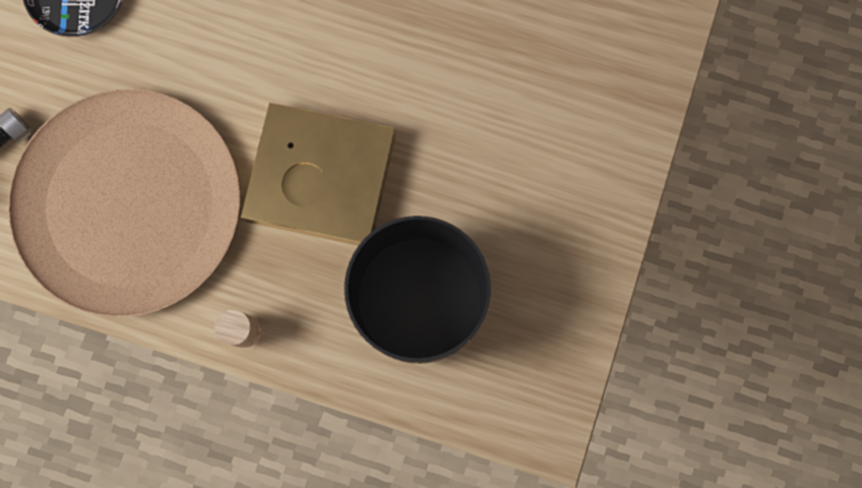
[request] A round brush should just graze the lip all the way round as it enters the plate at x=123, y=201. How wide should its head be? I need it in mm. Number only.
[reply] 207
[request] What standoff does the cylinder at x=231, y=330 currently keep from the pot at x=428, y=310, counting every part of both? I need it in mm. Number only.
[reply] 87
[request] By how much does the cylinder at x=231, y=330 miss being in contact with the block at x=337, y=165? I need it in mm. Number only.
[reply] 83
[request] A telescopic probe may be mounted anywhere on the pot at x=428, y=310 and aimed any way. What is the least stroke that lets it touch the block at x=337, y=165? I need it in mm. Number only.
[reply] 6
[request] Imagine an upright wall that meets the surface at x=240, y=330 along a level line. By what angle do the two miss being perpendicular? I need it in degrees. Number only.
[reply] 0
